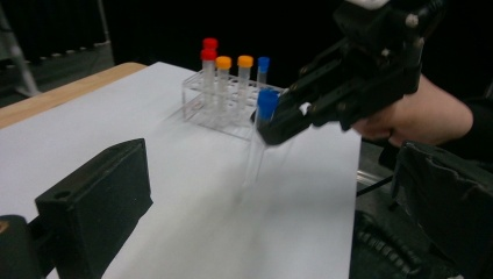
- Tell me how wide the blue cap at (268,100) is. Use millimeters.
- approx. 15 millimeters
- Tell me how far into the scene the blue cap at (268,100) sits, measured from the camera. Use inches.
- approx. 7.6 inches
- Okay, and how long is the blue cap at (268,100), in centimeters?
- approx. 2.4 centimeters
